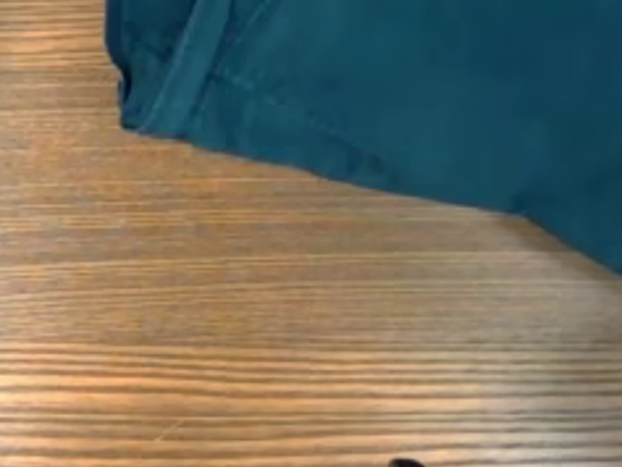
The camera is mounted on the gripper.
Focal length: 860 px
[request] Tell me the distance from the viewpoint to the surface at (158, 253).
(A) 361 millimetres (B) 174 millimetres
[reply] (A) 361 millimetres
[request] Tell me the distance from the viewpoint to the surface at (392, 318).
(A) 198 millimetres (B) 396 millimetres (C) 789 millimetres
[reply] (B) 396 millimetres
[request] Tell me the distance from the viewpoint to the surface at (408, 72).
(A) 326 millimetres (B) 1227 millimetres (C) 632 millimetres
[reply] (A) 326 millimetres
[request] Tell me the distance from the viewpoint to the surface at (87, 303).
(A) 359 millimetres (B) 83 millimetres (C) 745 millimetres (D) 173 millimetres
[reply] (A) 359 millimetres
[request] Tell me the distance from the viewpoint to the surface at (185, 135).
(A) 328 millimetres (B) 189 millimetres
[reply] (A) 328 millimetres
[request] Tell me the distance from the viewpoint to the surface at (24, 316).
(A) 38 millimetres (B) 353 millimetres (C) 168 millimetres (D) 80 millimetres
[reply] (B) 353 millimetres
